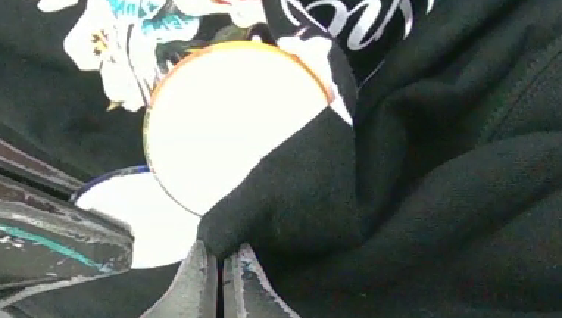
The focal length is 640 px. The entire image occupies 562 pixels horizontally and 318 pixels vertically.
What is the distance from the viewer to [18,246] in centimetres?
14.9

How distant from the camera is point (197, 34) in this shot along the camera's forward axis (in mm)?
225

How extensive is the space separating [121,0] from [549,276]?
16.9 cm

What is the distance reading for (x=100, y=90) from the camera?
23.5cm

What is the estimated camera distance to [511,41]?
20.1 centimetres

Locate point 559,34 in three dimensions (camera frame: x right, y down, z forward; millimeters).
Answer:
(83, -37, 199)

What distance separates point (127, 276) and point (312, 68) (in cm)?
12.4

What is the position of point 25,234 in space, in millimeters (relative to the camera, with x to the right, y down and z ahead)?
(-61, 18, 146)

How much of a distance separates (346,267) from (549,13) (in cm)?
9.9

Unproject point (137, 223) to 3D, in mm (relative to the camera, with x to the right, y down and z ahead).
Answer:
(-38, 17, 166)

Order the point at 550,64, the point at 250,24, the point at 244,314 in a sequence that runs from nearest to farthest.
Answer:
the point at 244,314
the point at 550,64
the point at 250,24

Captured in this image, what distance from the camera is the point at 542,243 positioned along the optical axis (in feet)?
0.54

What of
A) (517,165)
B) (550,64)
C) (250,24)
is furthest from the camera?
(250,24)

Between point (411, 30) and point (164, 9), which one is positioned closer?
point (411, 30)

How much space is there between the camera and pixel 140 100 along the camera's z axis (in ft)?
0.76

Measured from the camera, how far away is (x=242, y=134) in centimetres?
14.3

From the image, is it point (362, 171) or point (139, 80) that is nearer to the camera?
point (362, 171)

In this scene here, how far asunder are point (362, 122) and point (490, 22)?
5.2 cm

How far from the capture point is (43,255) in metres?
0.15

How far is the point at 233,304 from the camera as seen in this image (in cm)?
10.4

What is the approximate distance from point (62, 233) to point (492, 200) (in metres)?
0.11

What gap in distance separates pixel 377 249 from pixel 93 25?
13.7 cm

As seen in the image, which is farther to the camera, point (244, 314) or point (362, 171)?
point (362, 171)
